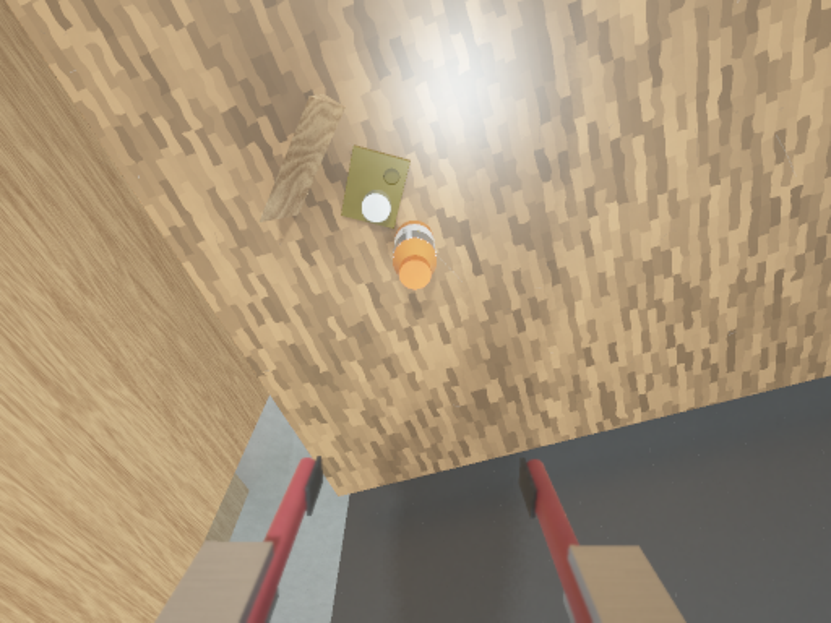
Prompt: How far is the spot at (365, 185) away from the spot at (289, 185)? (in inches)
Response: 3.1

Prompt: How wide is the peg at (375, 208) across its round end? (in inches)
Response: 1.2

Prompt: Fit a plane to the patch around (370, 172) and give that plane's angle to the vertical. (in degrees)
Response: 90

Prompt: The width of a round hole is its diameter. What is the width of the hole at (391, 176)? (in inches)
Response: 0.7

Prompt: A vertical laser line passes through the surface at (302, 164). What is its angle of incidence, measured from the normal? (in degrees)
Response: 71

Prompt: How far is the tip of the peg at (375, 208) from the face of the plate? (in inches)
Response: 0.7

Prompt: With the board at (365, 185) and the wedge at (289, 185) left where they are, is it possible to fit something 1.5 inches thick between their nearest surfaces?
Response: no

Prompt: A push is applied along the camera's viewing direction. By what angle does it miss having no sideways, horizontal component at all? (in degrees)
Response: 29

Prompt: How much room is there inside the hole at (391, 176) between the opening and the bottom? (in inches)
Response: 0.3

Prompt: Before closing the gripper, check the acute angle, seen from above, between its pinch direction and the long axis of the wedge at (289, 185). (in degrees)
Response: 60

